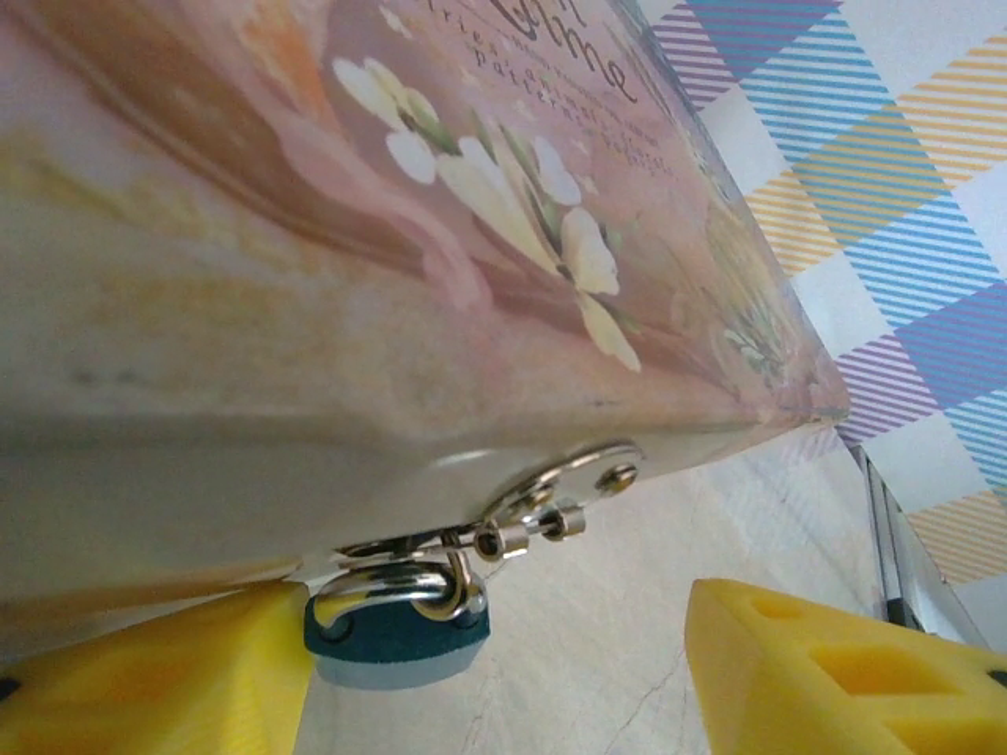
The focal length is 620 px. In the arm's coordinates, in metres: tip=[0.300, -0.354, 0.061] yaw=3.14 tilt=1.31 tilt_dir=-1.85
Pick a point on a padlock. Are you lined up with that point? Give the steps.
Padlock: at (395, 637)
Going straight down, the gripper lands at: (339, 675)
Error right in the image ≈ -0.017 m (measured in the arm's xy plane; from this camera angle, the point appears right of the landing spot)
Error up in the image ≈ -0.007 m (measured in the arm's xy plane; from this camera angle, the point appears above the landing spot)
Image right, in the arm's axes = (cos(yaw), sin(yaw)) = (cos(3.14), sin(3.14)) = (-1.000, 0.002)
Image up, in the arm's axes = (-sin(yaw), cos(yaw)) = (-0.002, -1.000)
Move = error right · image right + error up · image up = -0.017 · (-1.000, 0.002) + (-0.007) · (-0.002, -1.000) = (0.017, 0.007) m
Target = tip + move = (0.300, -0.354) + (0.017, 0.007) = (0.317, -0.347) m
Distance to move = √(0.017² + 0.007²) = 0.018 m
Lined up (within 0.02 m)? 0.018 < 0.02, so yes
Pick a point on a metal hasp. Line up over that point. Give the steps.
Metal hasp: at (551, 489)
Going straight down, the gripper lands at: (339, 675)
Error right in the image ≈ -0.014 m (measured in the arm's xy plane; from this camera angle, the point appears right of the landing spot)
Error up in the image ≈ 0.005 m
Image right, in the arm's axes = (cos(yaw), sin(yaw)) = (cos(3.14), sin(3.14)) = (-1.000, 0.002)
Image up, in the arm's axes = (-sin(yaw), cos(yaw)) = (-0.002, -1.000)
Move = error right · image right + error up · image up = -0.014 · (-1.000, 0.002) + 0.005 · (-0.002, -1.000) = (0.014, -0.005) m
Target = tip + move = (0.300, -0.354) + (0.014, -0.005) = (0.314, -0.359) m
Distance to move = √(0.014² + (-0.005)²) = 0.015 m
Already lined up (within 0.02 m)? 0.015 < 0.02, so yes
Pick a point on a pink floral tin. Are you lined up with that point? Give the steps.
Pink floral tin: at (394, 235)
Going straight down, the gripper lands at: (339, 675)
Error right in the image ≈ -0.048 m (measured in the arm's xy plane; from this camera angle, the point appears right of the landing spot)
Error up in the image ≈ 0.013 m
Image right, in the arm's axes = (cos(yaw), sin(yaw)) = (cos(3.14), sin(3.14)) = (-1.000, 0.002)
Image up, in the arm's axes = (-sin(yaw), cos(yaw)) = (-0.002, -1.000)
Move = error right · image right + error up · image up = -0.048 · (-1.000, 0.002) + 0.013 · (-0.002, -1.000) = (0.048, -0.013) m
Target = tip + move = (0.300, -0.354) + (0.048, -0.013) = (0.348, -0.367) m
Distance to move = √(0.048² + (-0.013)²) = 0.050 m
Lined up (within 0.02 m)? 0.050 ≥ 0.02, so no
